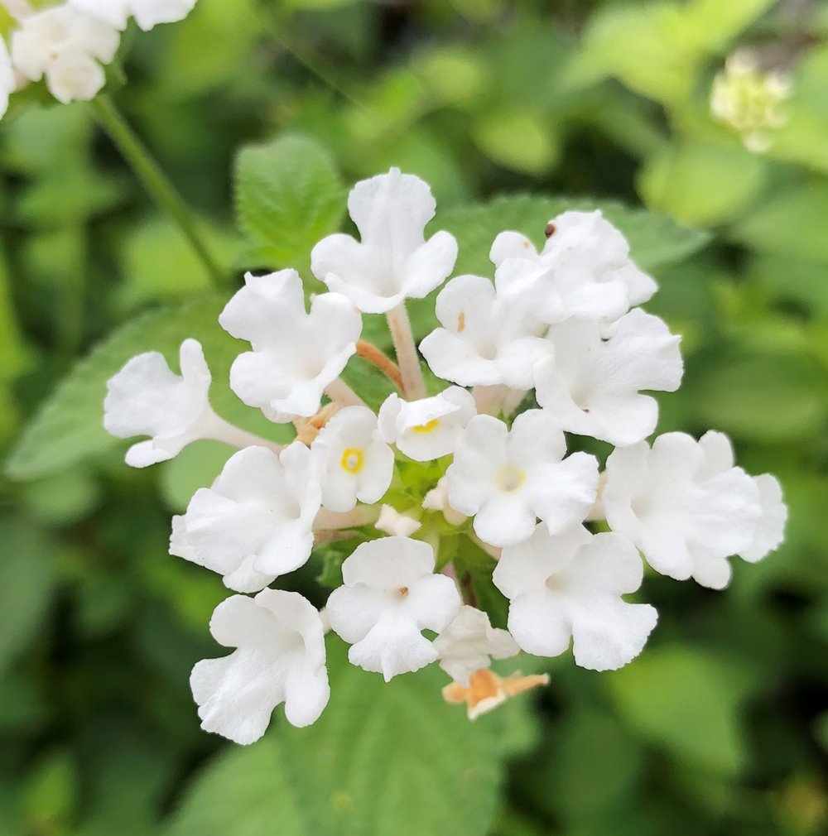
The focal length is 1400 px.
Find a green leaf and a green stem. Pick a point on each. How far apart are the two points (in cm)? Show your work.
Green leaf: pixel (533, 220), depth ≈ 9.0 cm
Green stem: pixel (154, 180), depth ≈ 9.8 cm
Offset in the image plane ≈ 2.6 cm
Depth offset = 9.8 − 9.0 = 0.8 cm
Straight-line distance = √(offset in the image plane² + depth offset²) = √(2.6² + 0.8²) = 2.7 cm
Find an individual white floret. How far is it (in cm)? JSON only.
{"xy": [576, 597], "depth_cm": 7.3}
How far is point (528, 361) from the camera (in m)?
0.073
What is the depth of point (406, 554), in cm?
7.2
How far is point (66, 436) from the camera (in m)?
0.093
